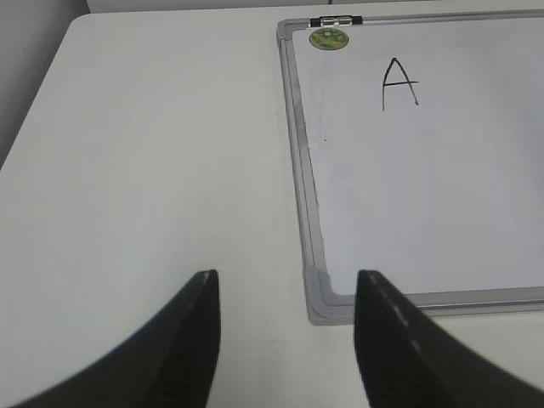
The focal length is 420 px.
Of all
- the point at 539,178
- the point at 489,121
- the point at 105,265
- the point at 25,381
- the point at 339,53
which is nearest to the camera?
the point at 25,381

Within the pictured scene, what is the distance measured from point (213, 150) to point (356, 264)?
7.89 inches

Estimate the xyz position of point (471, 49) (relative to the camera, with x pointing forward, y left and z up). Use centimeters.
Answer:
(56.2, -26.5, 18.7)

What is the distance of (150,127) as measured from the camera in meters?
0.488

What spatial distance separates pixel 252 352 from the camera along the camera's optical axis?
33.0 centimetres

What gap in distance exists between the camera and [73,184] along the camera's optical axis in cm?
43.6

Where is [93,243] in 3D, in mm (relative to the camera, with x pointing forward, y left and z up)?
(392, 166, -50)

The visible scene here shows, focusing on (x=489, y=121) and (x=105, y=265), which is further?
(x=489, y=121)

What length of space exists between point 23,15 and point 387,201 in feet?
1.736

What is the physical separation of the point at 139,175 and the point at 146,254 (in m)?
0.098

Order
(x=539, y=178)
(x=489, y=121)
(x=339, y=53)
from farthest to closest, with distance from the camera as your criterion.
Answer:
(x=339, y=53)
(x=489, y=121)
(x=539, y=178)

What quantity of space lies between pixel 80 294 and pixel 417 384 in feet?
1.149

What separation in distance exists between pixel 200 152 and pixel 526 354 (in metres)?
0.351

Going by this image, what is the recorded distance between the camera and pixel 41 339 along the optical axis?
0.337m

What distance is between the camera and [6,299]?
0.358 metres

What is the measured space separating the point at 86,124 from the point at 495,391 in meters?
0.508

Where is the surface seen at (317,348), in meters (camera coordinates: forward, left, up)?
(0.331, -0.036, -0.125)

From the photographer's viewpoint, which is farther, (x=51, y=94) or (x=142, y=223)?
(x=51, y=94)

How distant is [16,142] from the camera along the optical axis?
18.82 inches

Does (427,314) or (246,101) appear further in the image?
(246,101)

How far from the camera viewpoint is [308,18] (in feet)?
2.059

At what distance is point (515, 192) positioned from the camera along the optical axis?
0.414 metres

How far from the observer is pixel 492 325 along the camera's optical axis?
1.117 feet
